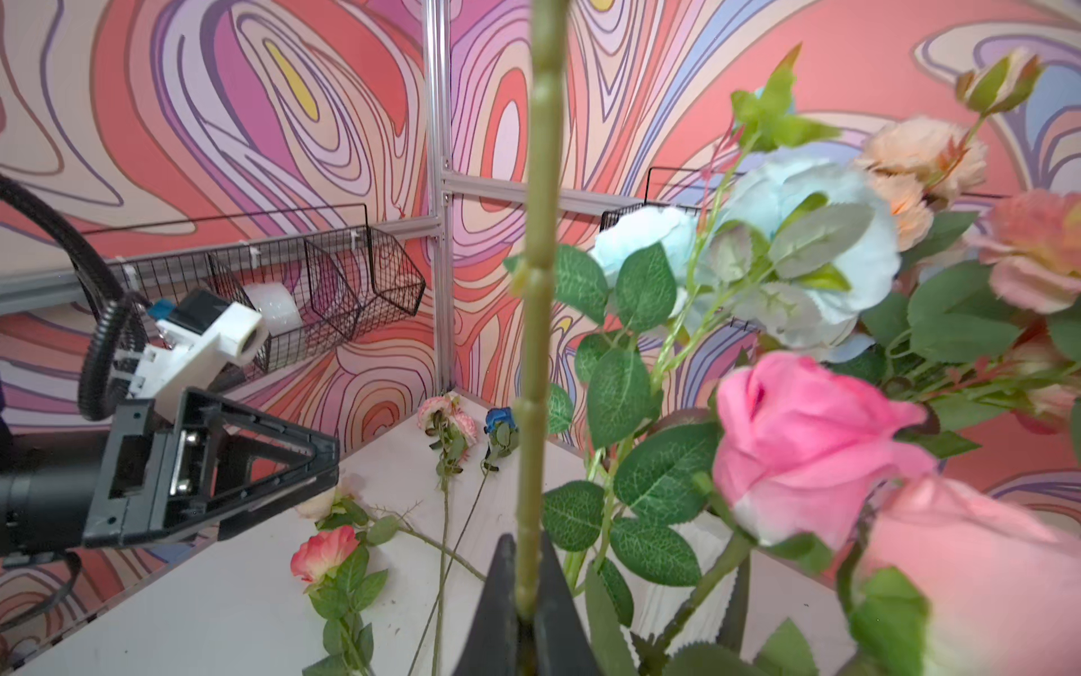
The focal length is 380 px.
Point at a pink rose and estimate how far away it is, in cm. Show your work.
Pixel: (808, 449)
Opposite edges: (819, 537), (830, 371)
Apparent size = √((830 − 819)² + (537 − 371)²) = 166 px
Actual size ≈ 4.6 cm
Depth = focal length × actual size / apparent size = 380 × 4.6 / 166 = 10.5 cm
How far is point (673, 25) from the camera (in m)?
0.521
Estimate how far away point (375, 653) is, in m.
0.452
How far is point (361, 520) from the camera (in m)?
0.585
